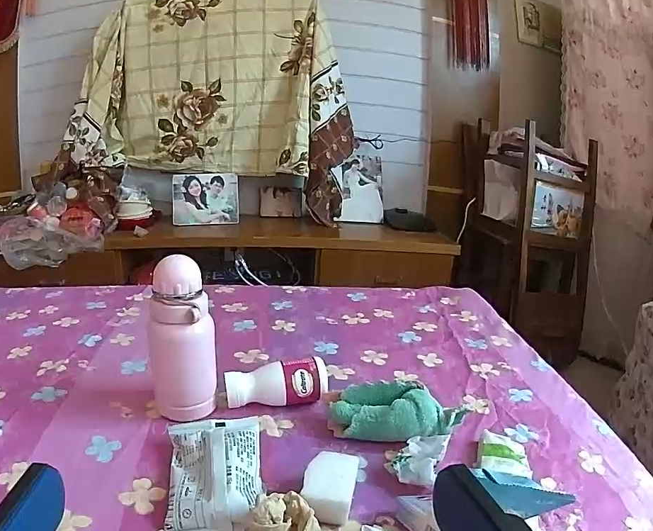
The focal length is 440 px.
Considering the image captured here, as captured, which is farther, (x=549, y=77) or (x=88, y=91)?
(x=549, y=77)

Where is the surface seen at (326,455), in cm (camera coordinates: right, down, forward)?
(0.3, 15.7, 34.0)

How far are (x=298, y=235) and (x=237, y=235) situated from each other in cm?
21.2

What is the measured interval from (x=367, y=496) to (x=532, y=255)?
1418 mm

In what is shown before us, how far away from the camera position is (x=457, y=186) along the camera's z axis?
1.874 m

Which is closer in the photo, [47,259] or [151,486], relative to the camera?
[151,486]

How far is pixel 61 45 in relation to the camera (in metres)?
1.397

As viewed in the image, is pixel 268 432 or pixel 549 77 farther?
pixel 549 77

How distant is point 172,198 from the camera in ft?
5.127

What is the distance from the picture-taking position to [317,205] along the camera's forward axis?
5.310 feet

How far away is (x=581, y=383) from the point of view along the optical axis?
1457 millimetres

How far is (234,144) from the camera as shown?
5.201ft

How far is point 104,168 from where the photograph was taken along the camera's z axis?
141.3 cm

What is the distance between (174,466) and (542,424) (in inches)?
16.43

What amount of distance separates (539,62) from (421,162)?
2.909 feet

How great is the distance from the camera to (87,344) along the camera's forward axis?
21.59 inches

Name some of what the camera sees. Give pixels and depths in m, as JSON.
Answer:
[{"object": "pink bottle", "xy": [179, 344], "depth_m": 0.384}, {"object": "crumpled brown paper", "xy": [286, 523], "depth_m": 0.251}, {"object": "green cloth", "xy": [388, 410], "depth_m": 0.402}, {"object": "white packet", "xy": [215, 473], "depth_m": 0.306}, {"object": "small white bottle", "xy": [279, 381], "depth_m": 0.437}]

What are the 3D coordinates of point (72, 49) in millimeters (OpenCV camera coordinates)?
(-967, -950, 1415)
